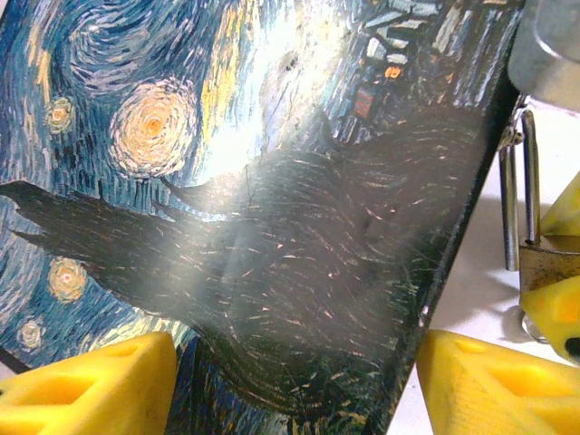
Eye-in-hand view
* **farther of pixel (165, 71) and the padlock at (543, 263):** padlock at (543, 263)
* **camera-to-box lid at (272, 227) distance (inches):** 3.5
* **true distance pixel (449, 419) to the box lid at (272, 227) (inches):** 2.3
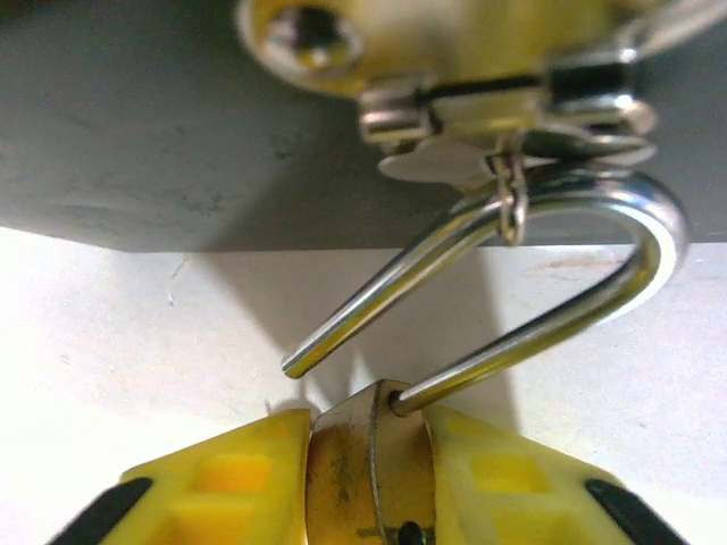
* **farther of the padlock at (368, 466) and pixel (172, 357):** pixel (172, 357)
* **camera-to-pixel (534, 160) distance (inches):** 2.0
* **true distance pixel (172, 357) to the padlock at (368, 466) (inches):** 2.9
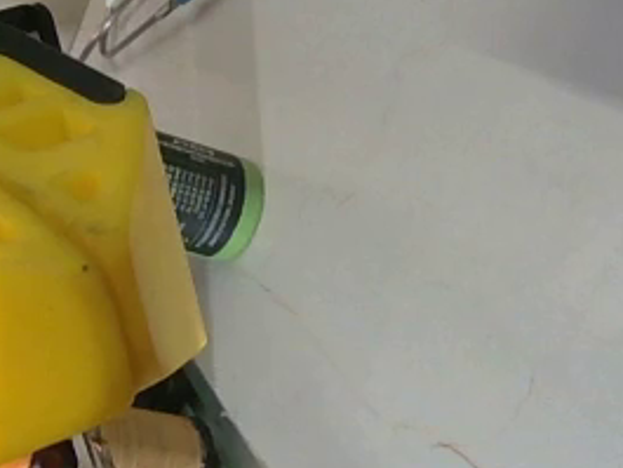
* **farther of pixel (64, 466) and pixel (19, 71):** pixel (64, 466)
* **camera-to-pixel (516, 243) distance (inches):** 11.6
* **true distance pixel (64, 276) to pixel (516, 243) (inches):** 9.1
